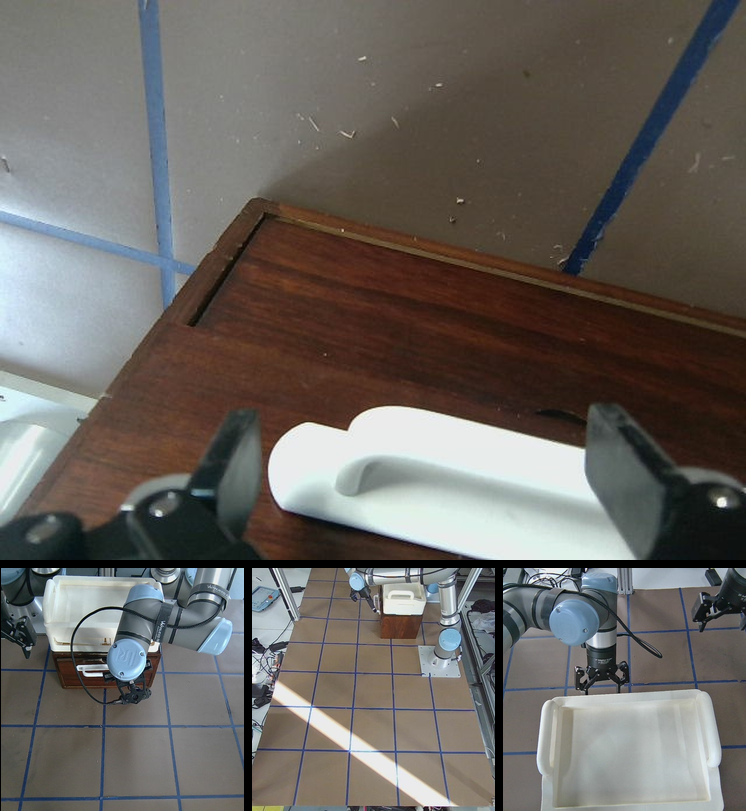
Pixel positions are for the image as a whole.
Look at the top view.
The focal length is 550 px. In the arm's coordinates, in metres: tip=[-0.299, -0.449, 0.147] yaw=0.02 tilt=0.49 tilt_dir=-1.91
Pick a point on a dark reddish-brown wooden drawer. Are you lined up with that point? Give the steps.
Dark reddish-brown wooden drawer: pixel (467, 339)
Where the gripper would land: (421, 410)
Error right in the image: about 0.010 m
Error up in the image: about -0.048 m (measured in the arm's xy plane; from this camera angle, the point appears above the landing spot)
Image right, in the arm's axes = (cos(yaw), sin(yaw)) = (cos(0.02), sin(0.02)) = (1.000, 0.020)
Image up, in the arm's axes = (-sin(yaw), cos(yaw)) = (-0.020, 1.000)
Move = error right * image right + error up * image up = 0.010 * (1.000, 0.020) + (-0.048) * (-0.020, 1.000) = (0.011, -0.048) m
Target = tip + move = (-0.299, -0.449) + (0.011, -0.048) = (-0.288, -0.497) m
Distance to move = sqrt(0.011^2 + (-0.048)^2) = 0.049 m
Lined up (within 0.02 m)? 0.049 >= 0.02, so no
